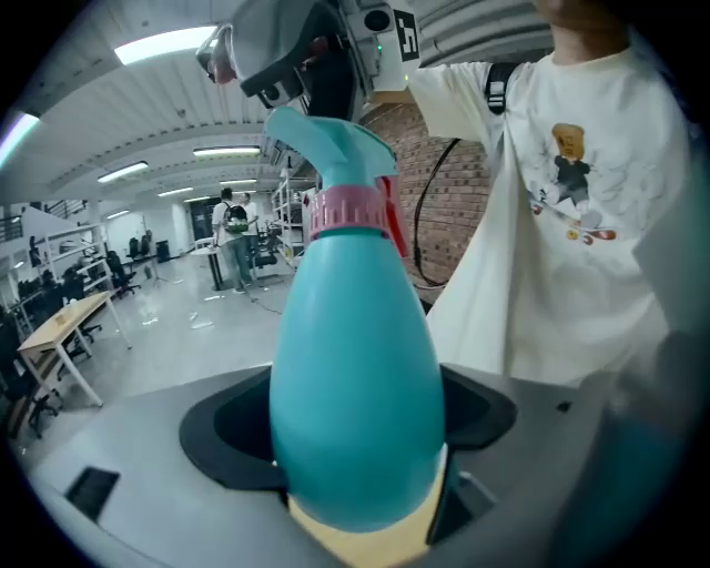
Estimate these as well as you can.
estimated depth of the teal spray bottle at pixel 356,365 (meters):
0.06
the pink collar at pixel 348,211 z distance from camera (meters):
0.07
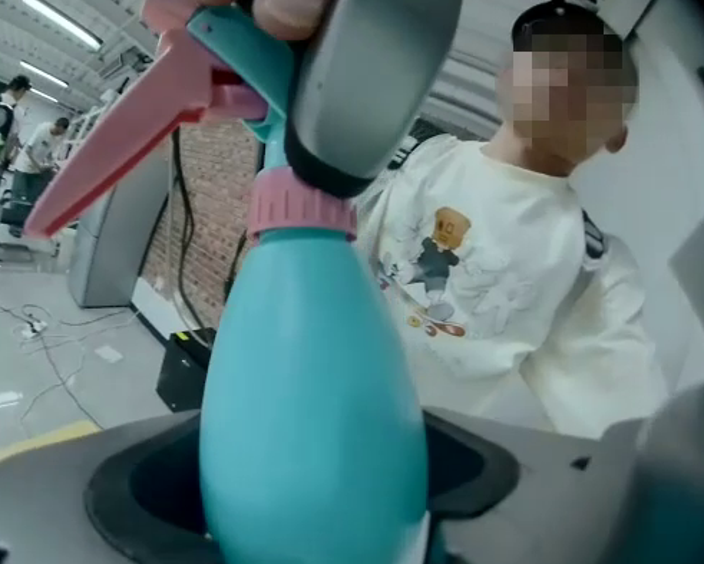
estimated depth of the spot at 197,260 (meters):
1.52
the pink collar at pixel 301,205 z distance from camera (meters):
0.07
